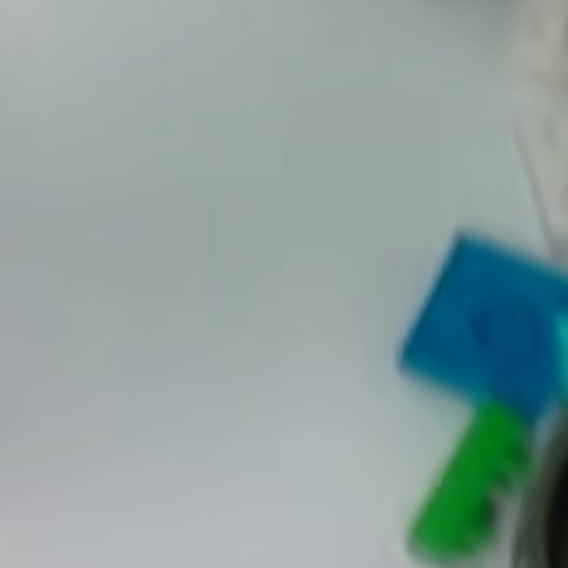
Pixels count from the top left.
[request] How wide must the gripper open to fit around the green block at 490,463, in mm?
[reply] Approximately 12 mm.
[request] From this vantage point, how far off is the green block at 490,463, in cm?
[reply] Approximately 29.6 cm.
